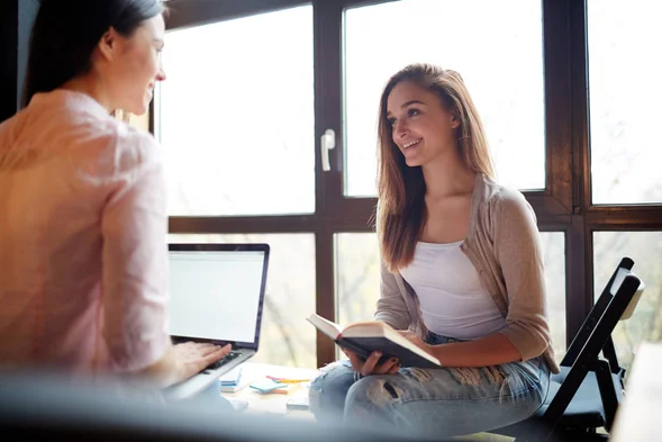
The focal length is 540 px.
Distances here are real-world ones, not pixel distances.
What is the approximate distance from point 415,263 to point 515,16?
0.94 m

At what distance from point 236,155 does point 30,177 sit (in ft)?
5.31

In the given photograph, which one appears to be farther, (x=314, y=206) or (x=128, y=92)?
(x=314, y=206)

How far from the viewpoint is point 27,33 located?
214 centimetres

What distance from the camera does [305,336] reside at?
87.1 inches

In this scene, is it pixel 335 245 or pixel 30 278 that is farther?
pixel 335 245

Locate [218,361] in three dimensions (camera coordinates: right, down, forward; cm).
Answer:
(-30, 37, 141)

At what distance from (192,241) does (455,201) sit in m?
1.33

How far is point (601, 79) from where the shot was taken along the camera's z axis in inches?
65.2

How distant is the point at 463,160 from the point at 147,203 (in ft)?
3.25

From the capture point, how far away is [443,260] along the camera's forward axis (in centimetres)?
139

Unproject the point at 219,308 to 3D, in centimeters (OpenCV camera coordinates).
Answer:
(-33, 26, 160)

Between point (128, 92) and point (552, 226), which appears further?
point (552, 226)

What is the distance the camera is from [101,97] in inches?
33.1

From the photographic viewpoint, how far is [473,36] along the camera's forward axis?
6.05 feet

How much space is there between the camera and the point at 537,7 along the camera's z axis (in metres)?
1.74

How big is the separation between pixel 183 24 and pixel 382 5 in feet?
3.01

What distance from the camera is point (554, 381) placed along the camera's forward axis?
1445mm

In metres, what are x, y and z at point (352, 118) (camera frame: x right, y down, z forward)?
(0.08, -0.39, 2.05)

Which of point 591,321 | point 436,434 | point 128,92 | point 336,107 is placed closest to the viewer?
point 128,92

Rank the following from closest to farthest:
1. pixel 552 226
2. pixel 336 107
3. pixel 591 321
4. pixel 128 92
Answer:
pixel 128 92
pixel 591 321
pixel 552 226
pixel 336 107

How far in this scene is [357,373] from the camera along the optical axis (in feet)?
4.41

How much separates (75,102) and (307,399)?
1.13 meters
